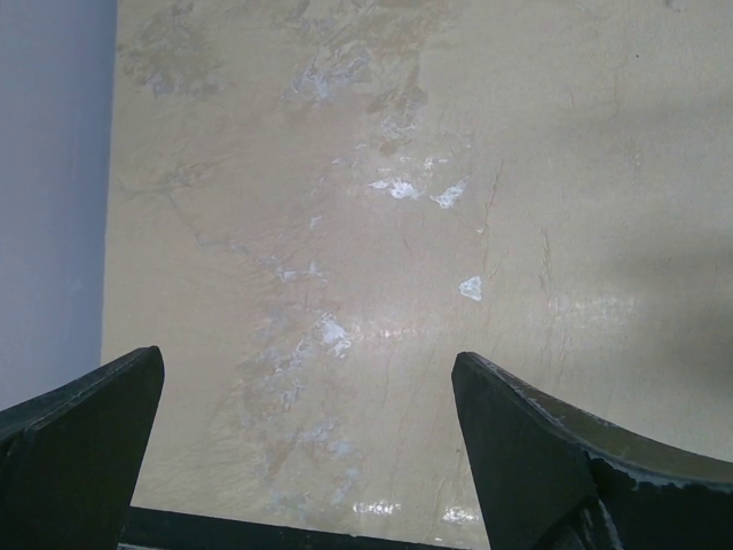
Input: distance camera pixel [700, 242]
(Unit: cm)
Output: Around 32.7 centimetres.
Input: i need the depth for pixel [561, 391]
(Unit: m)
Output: Depth: 0.338 metres.
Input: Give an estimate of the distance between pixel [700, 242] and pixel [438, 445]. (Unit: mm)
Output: roughly 216 millimetres
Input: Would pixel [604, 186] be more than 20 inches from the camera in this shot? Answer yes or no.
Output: no
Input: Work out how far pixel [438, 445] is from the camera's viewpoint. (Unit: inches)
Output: Maybe 14.0 inches.
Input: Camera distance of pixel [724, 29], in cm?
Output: About 33.7 centimetres.
